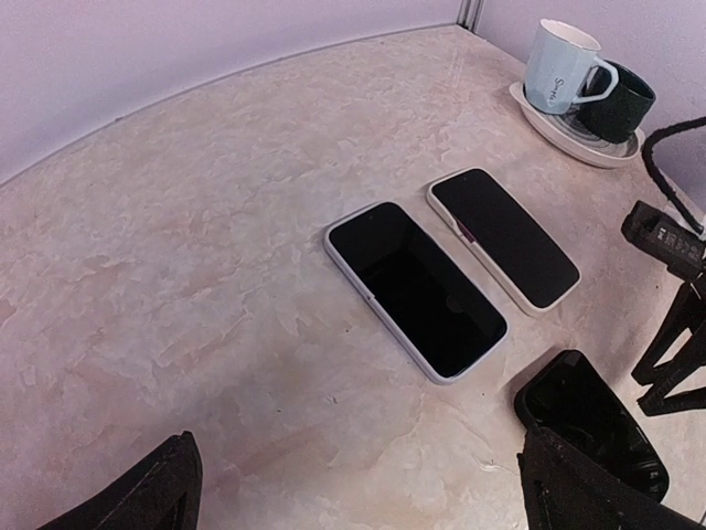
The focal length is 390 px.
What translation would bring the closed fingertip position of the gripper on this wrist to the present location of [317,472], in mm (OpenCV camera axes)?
(-24, 77, 124)

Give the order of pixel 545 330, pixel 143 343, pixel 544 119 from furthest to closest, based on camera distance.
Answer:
pixel 544 119
pixel 545 330
pixel 143 343

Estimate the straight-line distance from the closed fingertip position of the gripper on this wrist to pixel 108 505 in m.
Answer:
0.063

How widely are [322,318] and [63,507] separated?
0.788ft

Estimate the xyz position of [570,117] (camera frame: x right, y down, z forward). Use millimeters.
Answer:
(294, -200, 447)

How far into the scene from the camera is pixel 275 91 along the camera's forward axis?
43.5 centimetres

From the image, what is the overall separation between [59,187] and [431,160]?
1.317 feet

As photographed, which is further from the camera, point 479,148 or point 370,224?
point 479,148

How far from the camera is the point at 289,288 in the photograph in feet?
0.946

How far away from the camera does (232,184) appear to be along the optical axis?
1.126 ft

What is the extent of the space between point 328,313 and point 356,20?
1.621 feet

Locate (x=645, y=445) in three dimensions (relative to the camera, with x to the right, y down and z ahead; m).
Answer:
(0.226, 0.139, 0.219)

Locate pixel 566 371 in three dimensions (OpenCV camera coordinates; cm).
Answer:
(15.8, 7.9, 25.3)

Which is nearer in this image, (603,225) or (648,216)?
(648,216)

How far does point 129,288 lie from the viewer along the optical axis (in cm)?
27.7

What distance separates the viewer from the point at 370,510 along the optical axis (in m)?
0.207

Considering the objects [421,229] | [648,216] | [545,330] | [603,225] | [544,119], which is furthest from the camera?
[544,119]

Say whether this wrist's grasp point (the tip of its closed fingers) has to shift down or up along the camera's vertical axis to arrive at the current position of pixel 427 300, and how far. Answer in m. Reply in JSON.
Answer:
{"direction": "up", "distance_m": 0.025}

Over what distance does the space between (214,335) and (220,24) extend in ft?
1.307

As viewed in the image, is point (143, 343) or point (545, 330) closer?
point (143, 343)

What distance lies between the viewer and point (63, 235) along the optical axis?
0.982ft

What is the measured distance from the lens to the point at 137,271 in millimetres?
286

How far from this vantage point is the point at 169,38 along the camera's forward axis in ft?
1.271

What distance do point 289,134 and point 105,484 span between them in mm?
357

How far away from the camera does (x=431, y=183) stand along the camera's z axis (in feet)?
1.127

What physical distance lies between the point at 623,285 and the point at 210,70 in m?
0.557

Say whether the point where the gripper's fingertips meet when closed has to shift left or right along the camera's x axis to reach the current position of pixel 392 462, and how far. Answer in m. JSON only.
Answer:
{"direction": "right", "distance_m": 0.023}
